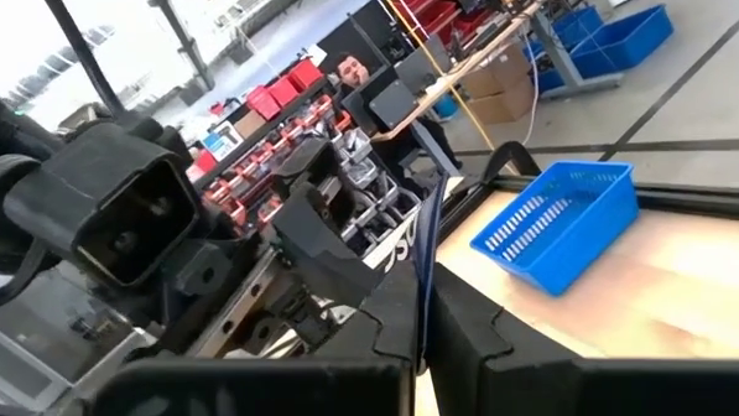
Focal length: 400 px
<question>camera to the surface at (5, 380) distance pls</question>
<answer>4.03 m</answer>
<question>Say how much deeper the surface at (548, 243) sits than the surface at (89, 186).</question>
<answer>0.32 m</answer>
<question>Please report the distance between the lens and the surface at (159, 17).</question>
<answer>3.69 m</answer>
<question>Please estimate how far the surface at (89, 186) lies from the surface at (461, 302).</question>
<answer>0.14 m</answer>
